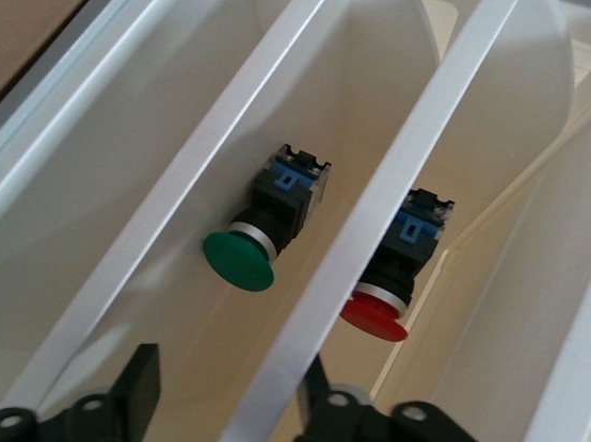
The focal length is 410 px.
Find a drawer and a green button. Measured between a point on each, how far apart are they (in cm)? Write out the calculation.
Drawer: at (484, 215), depth ≈ 30.7 cm
Green button: at (241, 257), depth ≈ 19.5 cm
Offset in the image plane ≈ 18.0 cm
Depth offset = 30.7 − 19.5 = 11.2 cm
Straight-line distance = √(offset in the image plane² + depth offset²) = √(18.0² + 11.2²) = 21.2 cm
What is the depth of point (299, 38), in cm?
17.0
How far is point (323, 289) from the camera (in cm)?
13.0
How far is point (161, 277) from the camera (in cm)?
17.8
